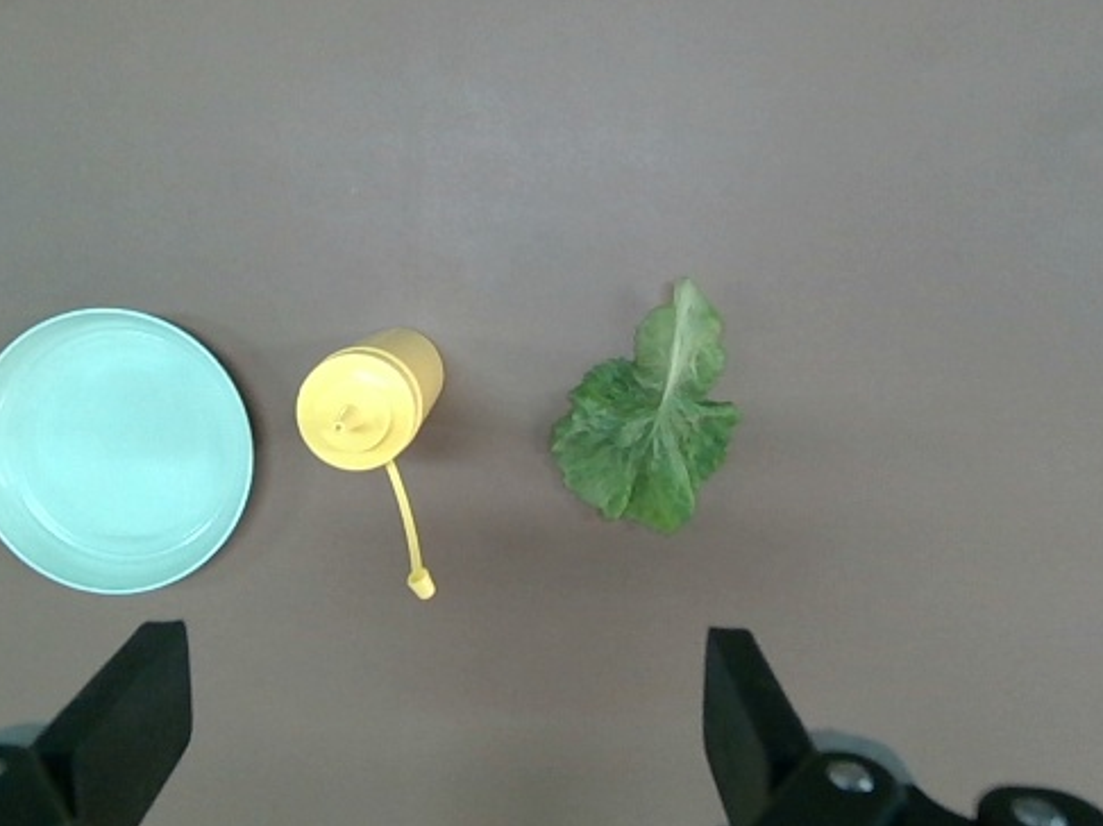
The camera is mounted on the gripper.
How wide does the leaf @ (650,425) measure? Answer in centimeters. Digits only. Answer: 13.8
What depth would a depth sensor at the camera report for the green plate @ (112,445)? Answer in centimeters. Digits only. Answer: 61.3
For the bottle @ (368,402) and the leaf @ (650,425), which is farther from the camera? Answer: leaf
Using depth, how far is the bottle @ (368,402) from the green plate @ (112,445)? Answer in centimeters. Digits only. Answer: 27.2
